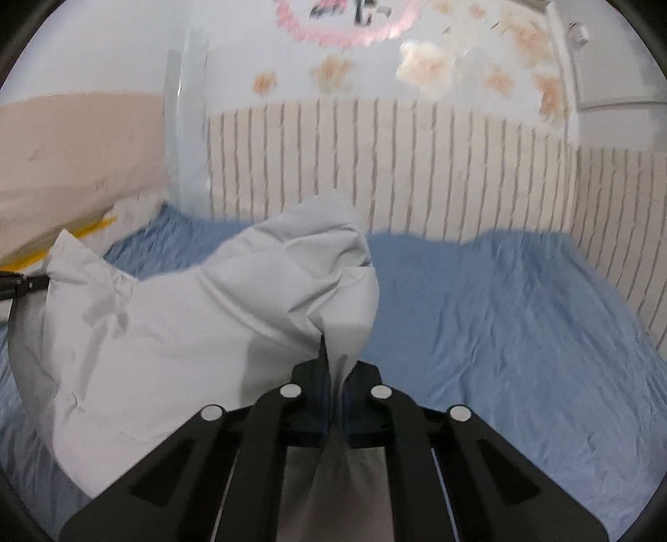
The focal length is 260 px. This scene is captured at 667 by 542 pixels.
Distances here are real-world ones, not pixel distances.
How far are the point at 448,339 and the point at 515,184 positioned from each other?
3.089 ft

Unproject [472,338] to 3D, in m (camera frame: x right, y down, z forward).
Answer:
(0.304, 0.141, 0.510)

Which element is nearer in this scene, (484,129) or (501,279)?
(501,279)

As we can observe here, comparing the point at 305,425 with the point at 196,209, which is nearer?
the point at 305,425

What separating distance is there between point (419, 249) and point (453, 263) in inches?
6.21

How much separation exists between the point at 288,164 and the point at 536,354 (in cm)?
115.0

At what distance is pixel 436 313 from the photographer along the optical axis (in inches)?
23.75

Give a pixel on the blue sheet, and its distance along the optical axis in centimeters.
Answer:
(500,334), 51.3 centimeters

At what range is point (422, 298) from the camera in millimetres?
666

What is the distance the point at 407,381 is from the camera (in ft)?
1.38

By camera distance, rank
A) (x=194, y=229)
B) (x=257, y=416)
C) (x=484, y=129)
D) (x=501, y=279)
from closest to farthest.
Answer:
(x=257, y=416)
(x=501, y=279)
(x=484, y=129)
(x=194, y=229)

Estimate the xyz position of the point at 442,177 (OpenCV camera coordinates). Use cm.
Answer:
(46.8, -43.1, 101.1)

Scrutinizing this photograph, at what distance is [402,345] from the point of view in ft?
1.65

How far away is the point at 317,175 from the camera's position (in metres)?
1.08

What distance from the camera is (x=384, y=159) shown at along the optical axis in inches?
40.11

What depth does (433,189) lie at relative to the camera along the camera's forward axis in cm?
103.8

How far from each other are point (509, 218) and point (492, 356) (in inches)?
34.74

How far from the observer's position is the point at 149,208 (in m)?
1.00
